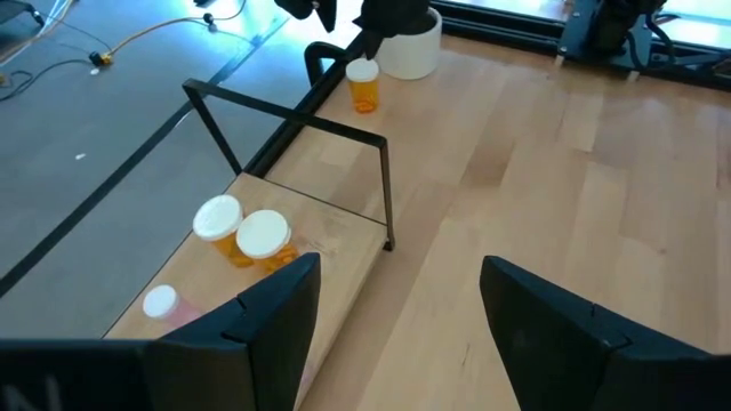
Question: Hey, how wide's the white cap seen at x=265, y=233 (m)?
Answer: The true width of the white cap seen at x=265, y=233 is 0.044 metres.

